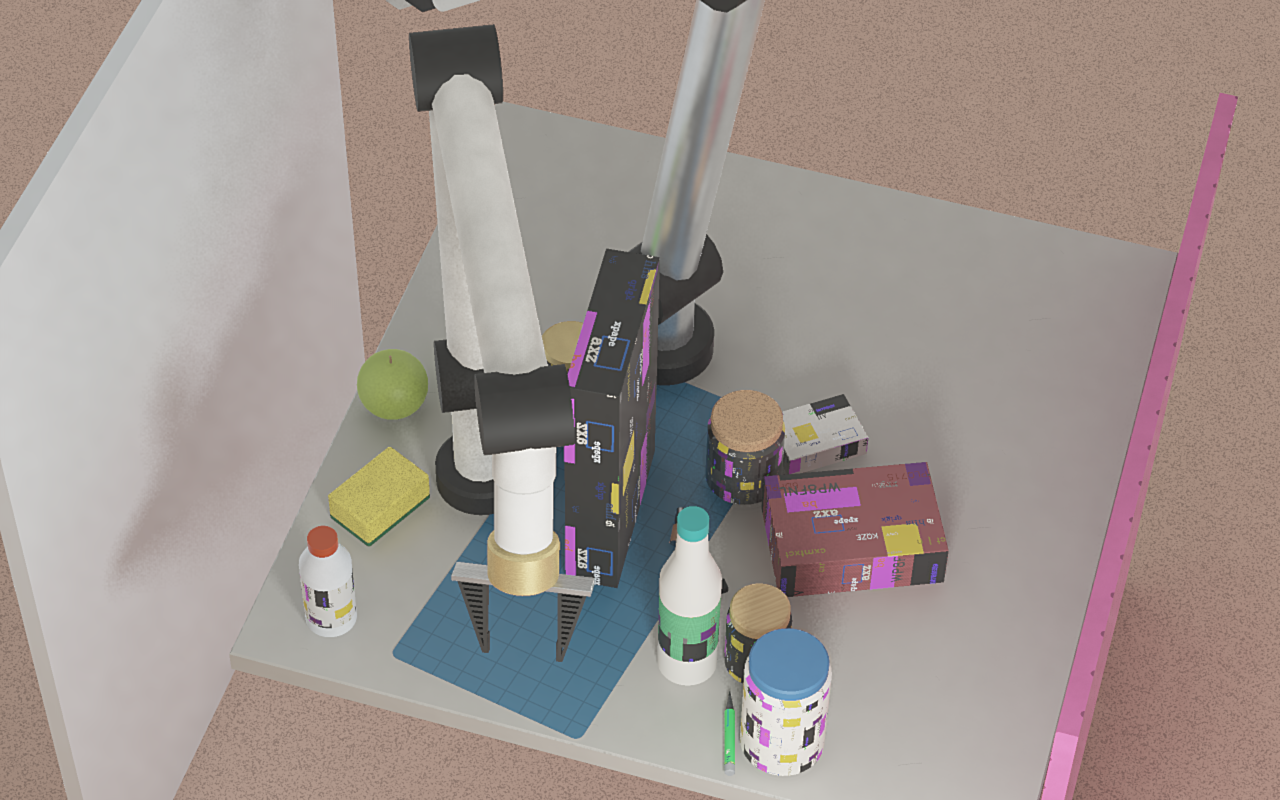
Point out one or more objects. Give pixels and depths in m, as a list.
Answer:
- bottle (689, 604): 2.826 m
- jar (744, 445): 3.001 m

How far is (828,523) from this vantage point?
2994 millimetres

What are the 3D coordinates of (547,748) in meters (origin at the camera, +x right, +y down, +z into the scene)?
(-0.091, 0.344, 2.903)

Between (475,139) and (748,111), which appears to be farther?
(748,111)

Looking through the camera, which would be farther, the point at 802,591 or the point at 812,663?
the point at 802,591

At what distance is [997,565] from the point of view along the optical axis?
9.944 ft

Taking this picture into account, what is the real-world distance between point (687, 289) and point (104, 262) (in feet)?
1.982

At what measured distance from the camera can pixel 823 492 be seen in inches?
118.89

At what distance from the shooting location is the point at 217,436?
340.4 centimetres

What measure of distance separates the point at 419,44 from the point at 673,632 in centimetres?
62.1

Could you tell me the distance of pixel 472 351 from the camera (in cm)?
290.9

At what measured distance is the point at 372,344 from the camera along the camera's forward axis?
4.039 meters

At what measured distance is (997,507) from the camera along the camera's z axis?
3.080 metres

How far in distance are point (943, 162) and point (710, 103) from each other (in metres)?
1.495

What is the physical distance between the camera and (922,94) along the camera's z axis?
4370mm

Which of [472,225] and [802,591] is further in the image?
[802,591]

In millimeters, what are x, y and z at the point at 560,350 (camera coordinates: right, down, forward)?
(-82, -51, 3050)

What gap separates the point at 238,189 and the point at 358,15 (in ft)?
4.080
